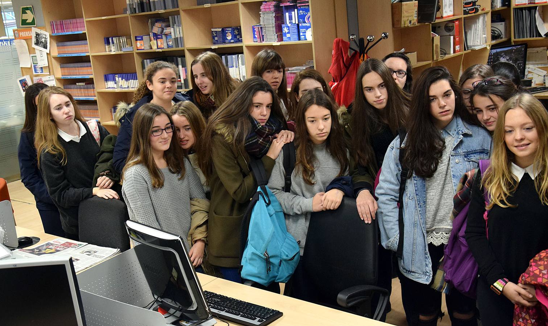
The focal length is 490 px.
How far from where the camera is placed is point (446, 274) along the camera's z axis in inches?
85.1

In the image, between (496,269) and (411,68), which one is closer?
(496,269)

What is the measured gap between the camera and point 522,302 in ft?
5.90

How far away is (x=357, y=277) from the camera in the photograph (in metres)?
2.19

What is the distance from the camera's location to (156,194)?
2569mm

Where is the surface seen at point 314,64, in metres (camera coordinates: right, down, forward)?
(0.39, -0.94, 4.65)

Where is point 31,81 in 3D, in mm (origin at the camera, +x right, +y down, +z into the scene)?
(-3737, -1254, 7509)

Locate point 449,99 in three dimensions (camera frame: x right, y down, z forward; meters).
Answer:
(0.78, -0.28, 2.17)

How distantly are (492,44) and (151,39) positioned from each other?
4387 millimetres

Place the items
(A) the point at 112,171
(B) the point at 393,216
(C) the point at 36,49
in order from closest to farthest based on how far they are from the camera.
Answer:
(B) the point at 393,216, (A) the point at 112,171, (C) the point at 36,49

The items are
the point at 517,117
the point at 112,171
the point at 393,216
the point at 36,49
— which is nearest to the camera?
the point at 517,117

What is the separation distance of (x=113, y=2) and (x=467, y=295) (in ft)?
20.7

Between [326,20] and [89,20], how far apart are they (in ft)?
11.7

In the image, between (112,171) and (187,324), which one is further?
(112,171)

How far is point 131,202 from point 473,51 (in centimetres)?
514

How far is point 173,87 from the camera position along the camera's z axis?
3.37 metres

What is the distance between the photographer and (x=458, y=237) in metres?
2.10

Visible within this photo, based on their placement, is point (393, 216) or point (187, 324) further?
point (393, 216)

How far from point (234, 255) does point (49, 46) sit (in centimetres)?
592

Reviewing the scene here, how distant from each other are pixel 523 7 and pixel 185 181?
515 cm

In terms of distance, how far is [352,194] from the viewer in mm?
2373

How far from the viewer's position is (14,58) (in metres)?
7.46

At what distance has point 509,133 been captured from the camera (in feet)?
6.15
